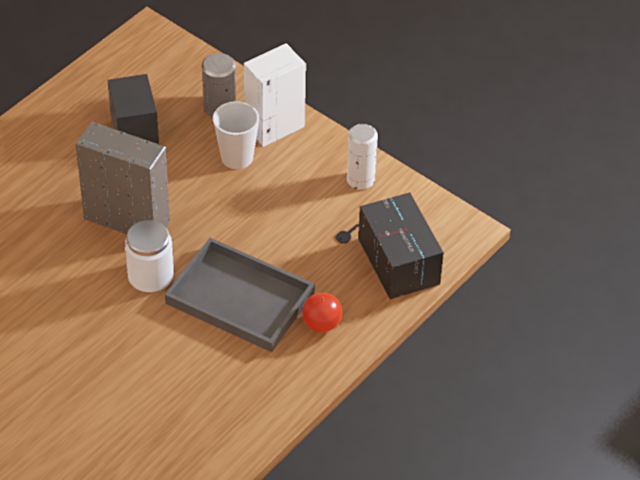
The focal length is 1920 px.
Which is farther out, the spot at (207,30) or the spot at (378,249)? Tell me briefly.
My answer is the spot at (207,30).

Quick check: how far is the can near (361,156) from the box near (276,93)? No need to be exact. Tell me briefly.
Around 0.2 meters, point to point.

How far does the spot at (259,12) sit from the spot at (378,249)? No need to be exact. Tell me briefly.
Looks like 2.0 meters.

